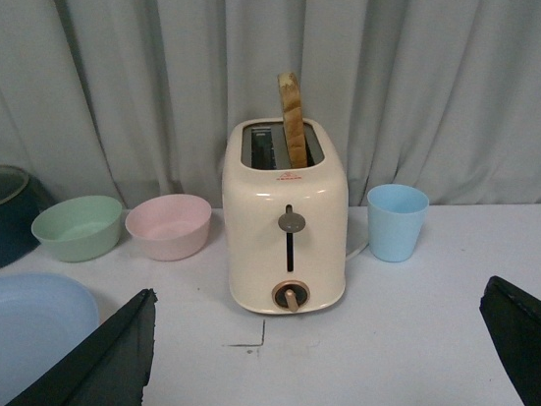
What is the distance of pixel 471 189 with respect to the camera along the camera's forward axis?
610 mm

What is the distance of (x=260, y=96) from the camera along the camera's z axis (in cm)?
52.0

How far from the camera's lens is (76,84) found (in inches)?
20.44

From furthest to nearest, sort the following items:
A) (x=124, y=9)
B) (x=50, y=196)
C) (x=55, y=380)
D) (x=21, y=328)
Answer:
(x=50, y=196) > (x=124, y=9) > (x=21, y=328) > (x=55, y=380)

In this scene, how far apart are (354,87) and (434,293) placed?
10.69 inches

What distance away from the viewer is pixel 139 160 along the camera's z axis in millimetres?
588

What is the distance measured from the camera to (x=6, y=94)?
516 mm

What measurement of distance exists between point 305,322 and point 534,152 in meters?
0.43

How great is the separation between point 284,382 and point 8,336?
29.8cm

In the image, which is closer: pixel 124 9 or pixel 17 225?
pixel 124 9

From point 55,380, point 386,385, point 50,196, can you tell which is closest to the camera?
point 55,380

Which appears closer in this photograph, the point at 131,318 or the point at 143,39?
the point at 131,318

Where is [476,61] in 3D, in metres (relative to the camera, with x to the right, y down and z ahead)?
(0.262, -0.180, 0.492)

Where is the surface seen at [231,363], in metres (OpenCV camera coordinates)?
(-0.038, 0.156, 0.380)

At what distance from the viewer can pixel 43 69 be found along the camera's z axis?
1.640 ft

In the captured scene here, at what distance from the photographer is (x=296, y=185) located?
1.198 ft

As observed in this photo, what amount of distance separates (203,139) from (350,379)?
0.36 meters

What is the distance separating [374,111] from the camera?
1.768 feet

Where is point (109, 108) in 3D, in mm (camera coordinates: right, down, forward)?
(-225, -132, 544)

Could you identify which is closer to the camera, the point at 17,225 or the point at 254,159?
the point at 254,159

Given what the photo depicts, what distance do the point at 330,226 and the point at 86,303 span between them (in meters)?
0.27

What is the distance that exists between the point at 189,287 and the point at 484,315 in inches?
16.36

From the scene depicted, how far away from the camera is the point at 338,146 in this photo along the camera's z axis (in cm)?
54.5
